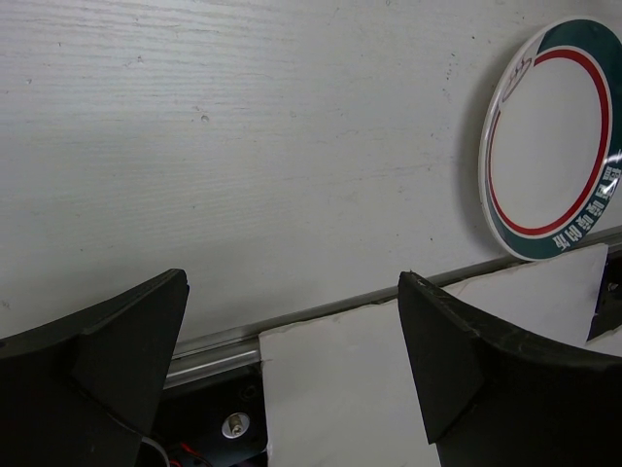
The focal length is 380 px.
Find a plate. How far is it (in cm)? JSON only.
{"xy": [551, 136], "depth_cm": 33.9}
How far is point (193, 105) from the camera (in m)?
0.21
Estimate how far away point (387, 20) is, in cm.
24.4
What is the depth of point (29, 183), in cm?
18.2
